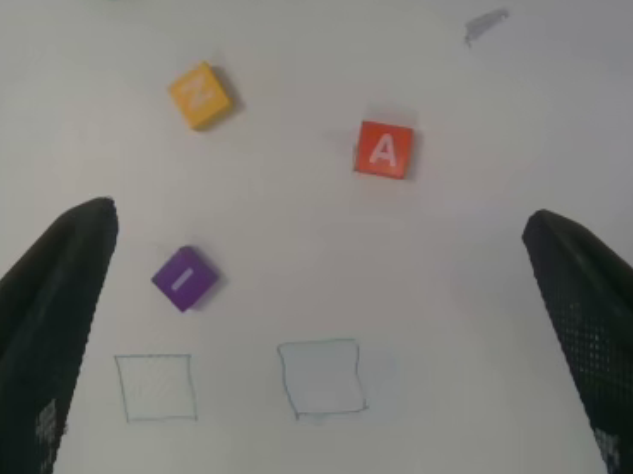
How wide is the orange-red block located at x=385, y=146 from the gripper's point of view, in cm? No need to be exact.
3 centimeters.
